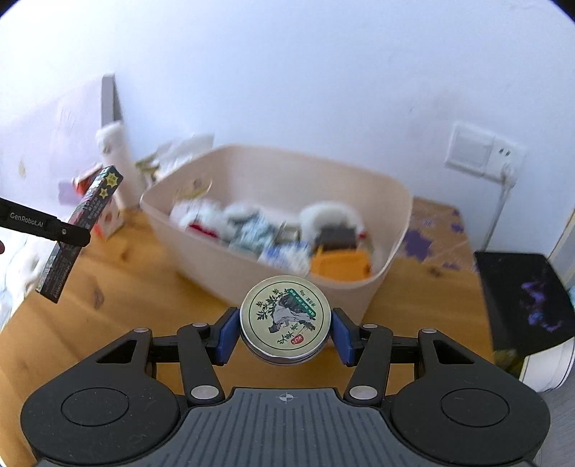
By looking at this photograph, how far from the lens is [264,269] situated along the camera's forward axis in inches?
8.34

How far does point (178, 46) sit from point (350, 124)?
0.400m

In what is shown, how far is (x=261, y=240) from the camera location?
0.310 meters

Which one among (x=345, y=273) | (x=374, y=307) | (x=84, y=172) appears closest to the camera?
(x=345, y=273)

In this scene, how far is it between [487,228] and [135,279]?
636mm

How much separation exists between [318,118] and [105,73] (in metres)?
0.582

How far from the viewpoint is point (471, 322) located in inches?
10.62

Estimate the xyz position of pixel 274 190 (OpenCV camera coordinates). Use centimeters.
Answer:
(-2.0, -9.5, 41.1)

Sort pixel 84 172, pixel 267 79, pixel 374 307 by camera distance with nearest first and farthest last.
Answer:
pixel 374 307 → pixel 84 172 → pixel 267 79

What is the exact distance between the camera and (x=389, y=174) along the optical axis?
456 millimetres

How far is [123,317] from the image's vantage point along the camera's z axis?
12.33 inches

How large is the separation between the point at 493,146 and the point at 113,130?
2.169ft

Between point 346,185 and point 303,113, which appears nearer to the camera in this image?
point 346,185

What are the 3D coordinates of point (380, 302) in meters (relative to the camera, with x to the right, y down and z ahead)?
(0.112, 0.061, 0.309)

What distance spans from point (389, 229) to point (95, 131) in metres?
0.741

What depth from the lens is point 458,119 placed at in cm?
32.4

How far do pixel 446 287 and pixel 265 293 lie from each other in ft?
0.970

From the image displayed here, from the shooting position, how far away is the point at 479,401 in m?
0.044

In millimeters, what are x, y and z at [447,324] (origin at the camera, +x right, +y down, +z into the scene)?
(192, 88, 273)

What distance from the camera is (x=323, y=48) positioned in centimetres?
35.8

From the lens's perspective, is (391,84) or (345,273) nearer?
(345,273)

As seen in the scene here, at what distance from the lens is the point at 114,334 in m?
0.292

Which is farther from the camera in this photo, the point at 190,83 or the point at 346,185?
the point at 190,83
